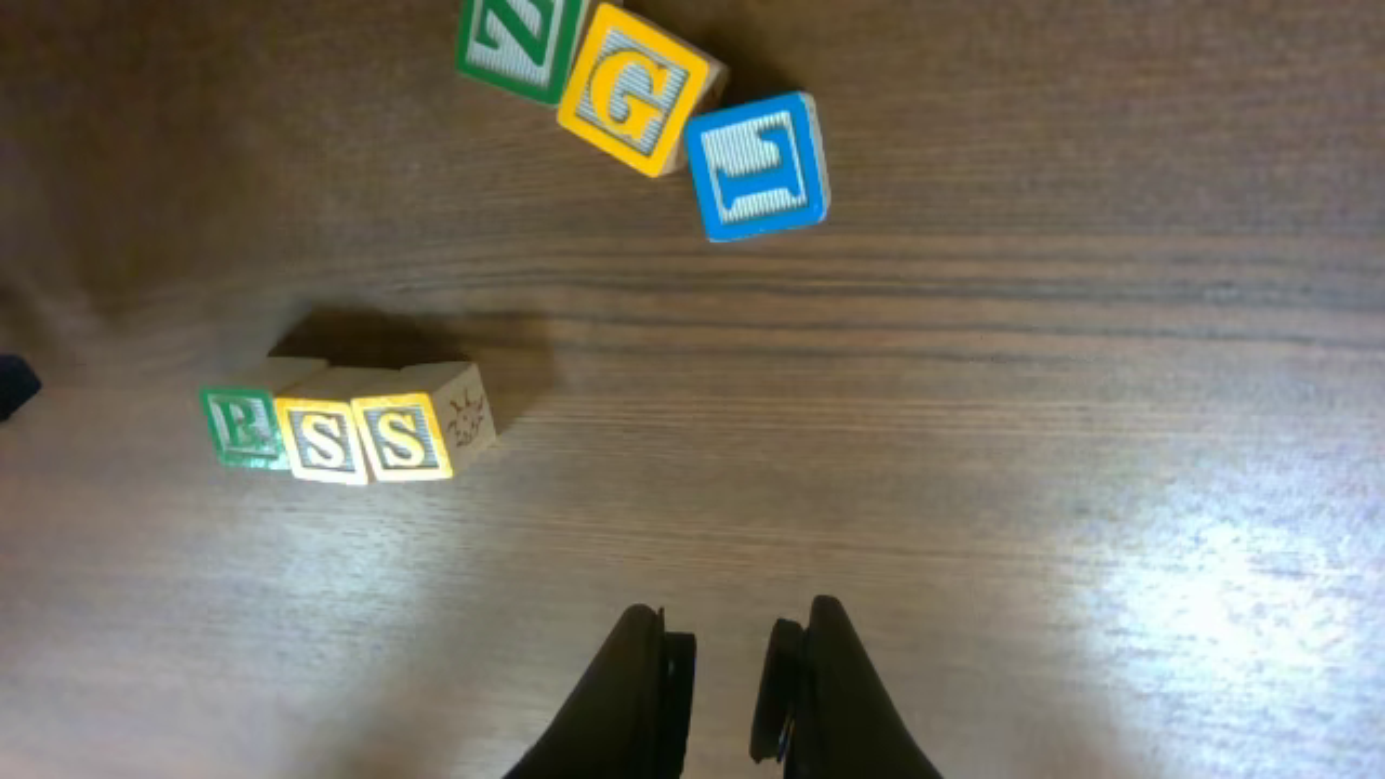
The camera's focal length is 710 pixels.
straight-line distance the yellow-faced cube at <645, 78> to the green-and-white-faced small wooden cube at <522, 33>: 1.3 inches
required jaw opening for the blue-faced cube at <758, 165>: 1.2 inches
